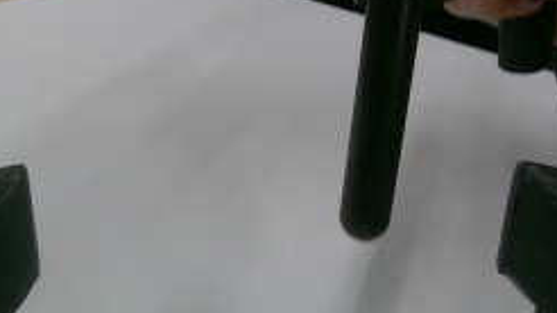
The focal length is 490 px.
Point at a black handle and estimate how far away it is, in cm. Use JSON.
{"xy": [392, 26], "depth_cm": 14.4}
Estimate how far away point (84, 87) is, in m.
0.346
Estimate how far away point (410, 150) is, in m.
0.334
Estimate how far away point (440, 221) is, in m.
0.278
